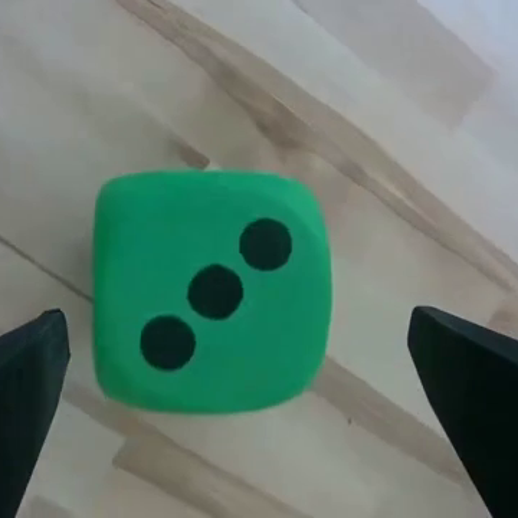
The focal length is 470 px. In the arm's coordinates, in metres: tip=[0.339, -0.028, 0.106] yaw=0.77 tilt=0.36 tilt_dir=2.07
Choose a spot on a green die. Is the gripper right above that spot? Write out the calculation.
Green die: at (210, 294)
Where the gripper would land: (230, 313)
Offset right in the picture ≈ -0.006 m
Offset up in the picture ≈ 0.007 m
Picture right, in the arm's axes = (cos(yaw), sin(yaw)) = (cos(0.77), sin(0.77)) = (0.718, 0.696)
Picture up, in the arm's axes = (-sin(yaw), cos(yaw)) = (-0.696, 0.718)
Move = offset right × picture right + offset up × picture up = -0.006 × (0.718, 0.696) + 0.007 × (-0.696, 0.718) = (-0.009, 0.001) m
Target = tip + move = (0.339, -0.028) + (-0.009, 0.001) = (0.330, -0.027) m
Distance to move = √((-0.009)² + 0.001²) = 0.009 m
Lined up (within 0.02 m)? 0.009 < 0.02, so yes
